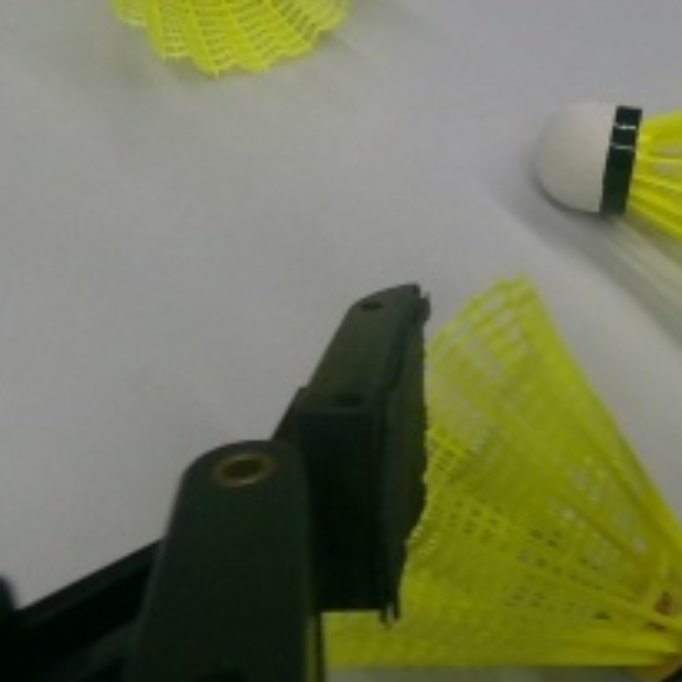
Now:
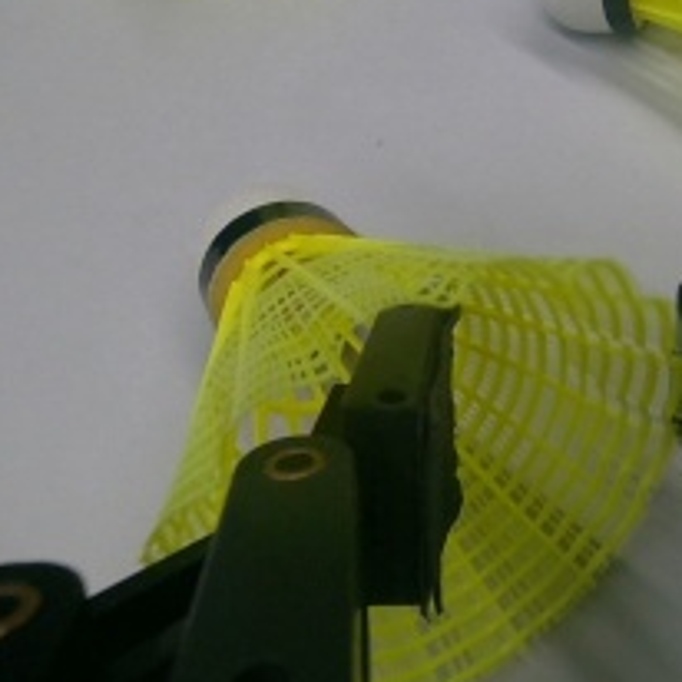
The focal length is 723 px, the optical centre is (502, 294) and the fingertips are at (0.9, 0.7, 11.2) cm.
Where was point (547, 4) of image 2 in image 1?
[544, 178]
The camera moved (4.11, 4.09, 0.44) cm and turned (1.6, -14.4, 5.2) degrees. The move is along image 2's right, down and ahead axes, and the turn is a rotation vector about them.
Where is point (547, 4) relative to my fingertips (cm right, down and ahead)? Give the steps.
In image 1: (544, 178)
Lens distortion: small
Corrected for the turn = (544, 178) rotated by (-1.6, 14.4, -5.2) degrees = (722, 182)
Disparity in y = 182 − 4 = 178 px
Pixels from centre = 182 − 294 = -112 px
Depth = (focal length × move down − pixels from centre × move ahead) / disparity = (723 × 4.09 − (-112) × 0.44) / 178 = (2957.07 − (-49.28)) / 178 = 3006.35 / 178 = 16.9 cm
Right of the camera = (x − centre x) × depth / focal length = (547 − 502) × 16.9 / 723 = 1.1 cm
Down from the camera = (y − centre y) × depth / focal length = (4 − 294) × 16.9 / 723 = -6.8 cm
From the fingertips = (right, down, depth) − fingertips = (1.1, -6.8, 16.9) − (0.9, 0.7, 11.2) = (0.2, -7.5, 5.7) cm
Between the fingers? no
